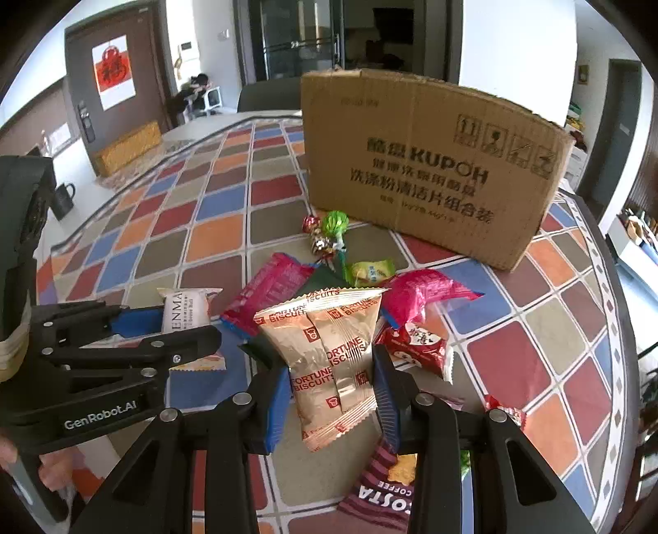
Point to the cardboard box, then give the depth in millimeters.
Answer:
(427, 164), 173 millimeters

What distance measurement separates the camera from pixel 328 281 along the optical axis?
187 millimetres

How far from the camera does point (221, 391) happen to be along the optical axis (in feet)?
0.496

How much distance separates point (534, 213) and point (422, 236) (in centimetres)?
11.1

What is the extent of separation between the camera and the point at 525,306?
0.183 m

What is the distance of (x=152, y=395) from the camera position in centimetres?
6.6

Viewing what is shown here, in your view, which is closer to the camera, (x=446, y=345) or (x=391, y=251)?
(x=446, y=345)

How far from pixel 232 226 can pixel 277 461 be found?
0.238 m

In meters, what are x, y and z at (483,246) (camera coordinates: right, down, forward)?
(0.137, -0.034, 0.201)

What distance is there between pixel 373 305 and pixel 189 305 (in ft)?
0.355

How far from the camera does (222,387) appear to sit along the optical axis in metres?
0.153

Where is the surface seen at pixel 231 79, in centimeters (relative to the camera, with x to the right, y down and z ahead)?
(-80.1, -161.8, 140.2)

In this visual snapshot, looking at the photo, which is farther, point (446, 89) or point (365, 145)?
point (365, 145)

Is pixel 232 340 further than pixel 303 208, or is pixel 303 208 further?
pixel 303 208

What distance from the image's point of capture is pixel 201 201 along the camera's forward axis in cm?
31.4

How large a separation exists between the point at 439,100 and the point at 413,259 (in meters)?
0.140

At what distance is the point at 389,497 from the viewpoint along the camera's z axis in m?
0.100

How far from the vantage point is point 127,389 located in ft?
0.192

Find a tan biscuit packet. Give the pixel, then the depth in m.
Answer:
(333, 353), 0.100 m
